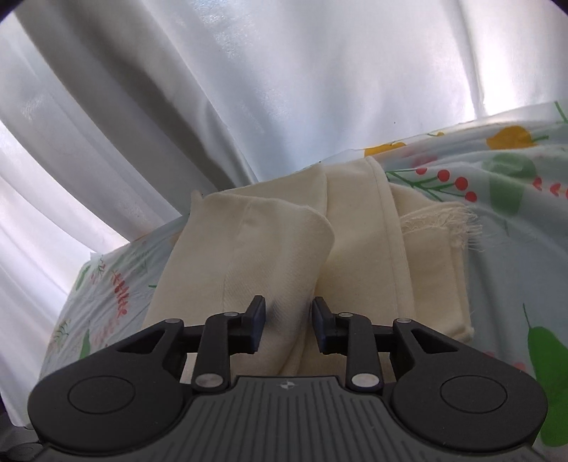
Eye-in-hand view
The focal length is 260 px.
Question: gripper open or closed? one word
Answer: Open

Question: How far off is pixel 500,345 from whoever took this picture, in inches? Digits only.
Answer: 4

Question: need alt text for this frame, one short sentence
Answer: A black two-fingered gripper over folded beige cloth on a floral-print sheet, with shiny grey material behind.

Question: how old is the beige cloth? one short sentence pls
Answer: Can't tell the cloth's age from a photo.

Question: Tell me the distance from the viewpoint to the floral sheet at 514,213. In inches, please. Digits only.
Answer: 6

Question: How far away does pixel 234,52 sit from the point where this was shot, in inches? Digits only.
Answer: 9

